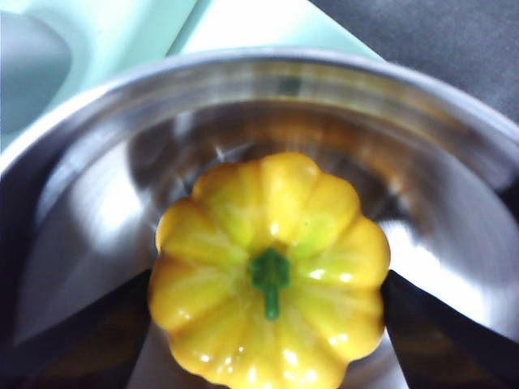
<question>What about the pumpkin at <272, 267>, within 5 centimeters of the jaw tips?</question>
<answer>Yes</answer>
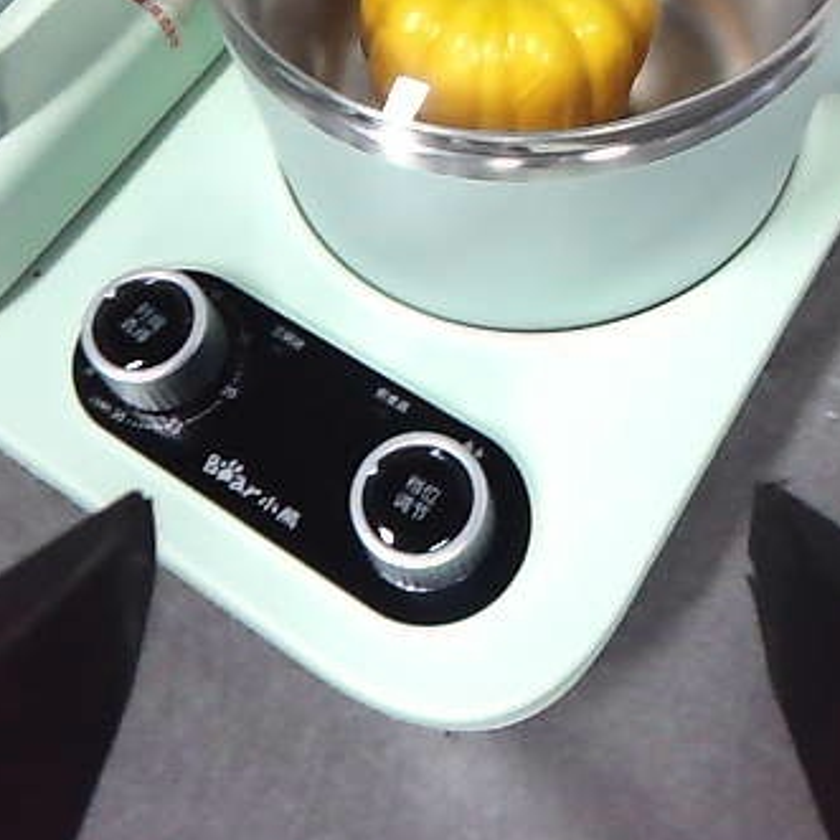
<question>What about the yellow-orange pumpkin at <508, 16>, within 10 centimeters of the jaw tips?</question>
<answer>No</answer>
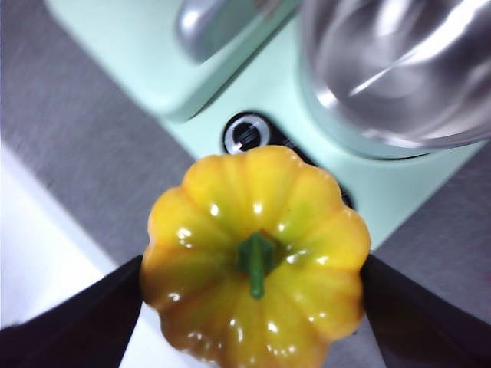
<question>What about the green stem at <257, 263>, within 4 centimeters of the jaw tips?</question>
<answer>Yes</answer>
